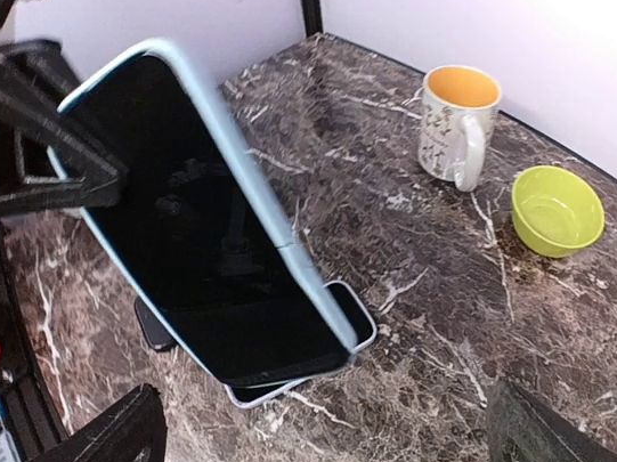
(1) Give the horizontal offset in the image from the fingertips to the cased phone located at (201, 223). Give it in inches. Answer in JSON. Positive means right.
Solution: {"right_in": -1.7}
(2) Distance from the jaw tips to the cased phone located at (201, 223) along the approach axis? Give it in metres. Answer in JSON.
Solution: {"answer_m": 0.056}
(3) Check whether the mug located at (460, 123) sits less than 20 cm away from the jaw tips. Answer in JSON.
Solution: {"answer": false}
